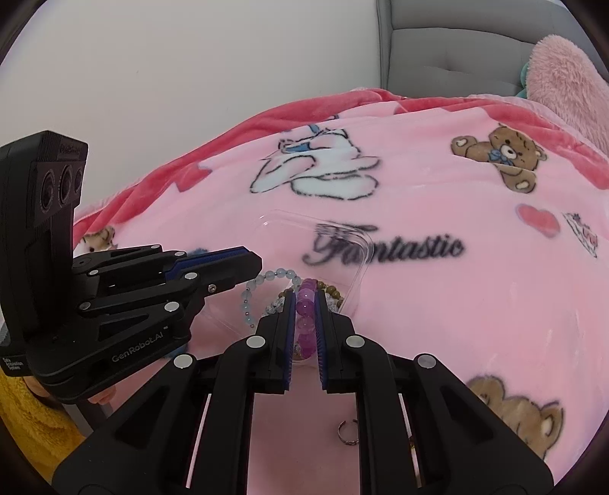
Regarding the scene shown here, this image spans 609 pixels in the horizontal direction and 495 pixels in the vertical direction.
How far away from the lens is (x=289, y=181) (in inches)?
12.32

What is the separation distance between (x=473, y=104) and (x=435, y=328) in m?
0.538

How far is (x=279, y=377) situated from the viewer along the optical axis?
67 mm

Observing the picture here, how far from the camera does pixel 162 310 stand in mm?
82

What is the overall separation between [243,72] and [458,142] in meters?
0.617

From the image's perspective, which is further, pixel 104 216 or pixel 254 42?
pixel 254 42

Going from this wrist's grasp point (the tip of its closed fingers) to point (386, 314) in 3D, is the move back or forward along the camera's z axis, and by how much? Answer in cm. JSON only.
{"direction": "forward", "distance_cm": 5.0}

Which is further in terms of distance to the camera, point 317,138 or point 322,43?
point 322,43

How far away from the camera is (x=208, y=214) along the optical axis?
0.319 m

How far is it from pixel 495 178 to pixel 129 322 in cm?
43.3

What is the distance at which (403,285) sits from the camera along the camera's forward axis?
0.631 feet

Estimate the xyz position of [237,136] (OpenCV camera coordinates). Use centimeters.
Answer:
(-15.9, -25.0, 51.2)

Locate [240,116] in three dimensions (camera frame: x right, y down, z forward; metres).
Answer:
(-0.195, -0.384, 0.637)

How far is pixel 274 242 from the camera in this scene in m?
0.254

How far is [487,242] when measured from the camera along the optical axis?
7.62 inches

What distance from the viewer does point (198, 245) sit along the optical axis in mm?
270

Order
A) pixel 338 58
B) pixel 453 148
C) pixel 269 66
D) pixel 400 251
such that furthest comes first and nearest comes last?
1. pixel 338 58
2. pixel 269 66
3. pixel 453 148
4. pixel 400 251

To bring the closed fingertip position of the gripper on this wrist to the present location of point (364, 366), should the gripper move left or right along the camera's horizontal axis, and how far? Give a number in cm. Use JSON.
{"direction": "right", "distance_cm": 1.9}

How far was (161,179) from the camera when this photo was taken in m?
0.448

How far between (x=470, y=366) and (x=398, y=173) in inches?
10.25

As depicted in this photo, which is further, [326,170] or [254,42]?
[254,42]

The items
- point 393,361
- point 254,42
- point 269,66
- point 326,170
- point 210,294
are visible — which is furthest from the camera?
point 269,66

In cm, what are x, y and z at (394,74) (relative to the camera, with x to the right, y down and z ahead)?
(39.6, -71.8, 76.6)

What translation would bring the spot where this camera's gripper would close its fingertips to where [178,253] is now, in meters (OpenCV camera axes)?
(-0.084, -0.028, 0.011)

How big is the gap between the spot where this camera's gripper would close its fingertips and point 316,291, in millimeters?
15

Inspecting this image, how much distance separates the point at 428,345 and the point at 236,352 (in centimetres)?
15.0

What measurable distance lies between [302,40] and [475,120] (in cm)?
61.9
